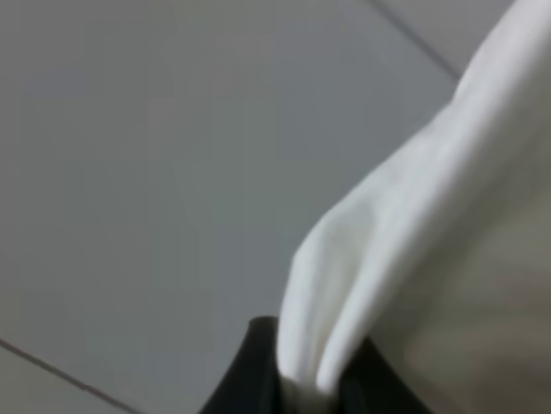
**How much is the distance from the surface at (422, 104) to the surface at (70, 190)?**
0.225 m

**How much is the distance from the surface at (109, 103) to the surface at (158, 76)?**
0.034 m

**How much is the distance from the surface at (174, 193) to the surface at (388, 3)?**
0.174 m

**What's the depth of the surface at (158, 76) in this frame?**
0.365 m

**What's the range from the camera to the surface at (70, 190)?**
0.372 m

